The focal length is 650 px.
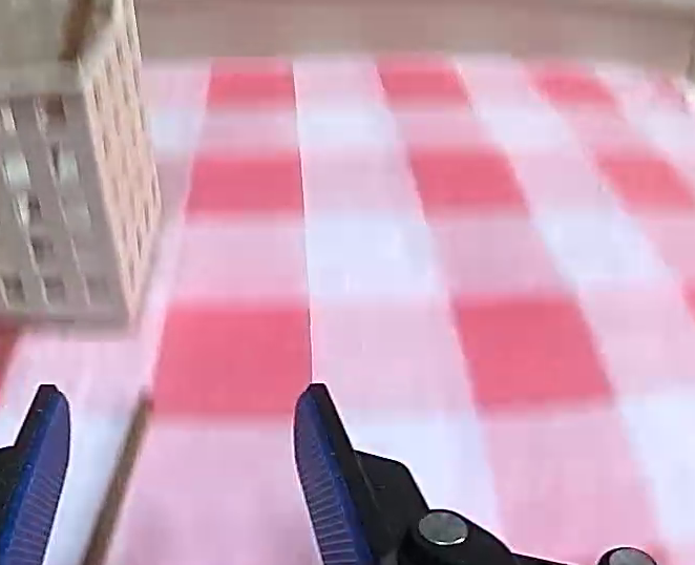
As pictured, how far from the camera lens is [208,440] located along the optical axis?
206 millimetres

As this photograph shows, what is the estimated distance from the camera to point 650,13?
43.7 centimetres

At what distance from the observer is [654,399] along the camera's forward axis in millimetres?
227

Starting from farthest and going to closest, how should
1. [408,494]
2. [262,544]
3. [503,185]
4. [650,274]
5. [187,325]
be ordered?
1. [503,185]
2. [650,274]
3. [187,325]
4. [262,544]
5. [408,494]

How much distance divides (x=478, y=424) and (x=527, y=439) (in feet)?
0.060

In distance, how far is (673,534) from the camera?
185 mm

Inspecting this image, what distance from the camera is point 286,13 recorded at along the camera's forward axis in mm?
416

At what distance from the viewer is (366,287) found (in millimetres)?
266

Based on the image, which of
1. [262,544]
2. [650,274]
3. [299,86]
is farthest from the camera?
[299,86]

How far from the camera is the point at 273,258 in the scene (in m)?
0.278

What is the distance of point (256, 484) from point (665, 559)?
0.449ft

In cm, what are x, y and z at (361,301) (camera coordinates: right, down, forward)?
(0.6, 0.8, 26.0)

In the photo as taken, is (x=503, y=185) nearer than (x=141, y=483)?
No

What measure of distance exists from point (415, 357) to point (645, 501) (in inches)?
3.97

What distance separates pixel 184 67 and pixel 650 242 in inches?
12.68

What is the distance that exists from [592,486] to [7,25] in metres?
0.278

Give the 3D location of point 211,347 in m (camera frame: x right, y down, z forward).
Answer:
(-0.050, 0.024, 0.238)

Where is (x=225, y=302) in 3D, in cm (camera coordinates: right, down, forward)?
(-4.9, 0.8, 25.6)

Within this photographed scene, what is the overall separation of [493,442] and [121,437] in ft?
0.410

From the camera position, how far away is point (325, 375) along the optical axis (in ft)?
0.756

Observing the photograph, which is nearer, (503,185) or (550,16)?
(503,185)

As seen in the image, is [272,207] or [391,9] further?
[391,9]

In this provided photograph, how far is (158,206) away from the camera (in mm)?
281
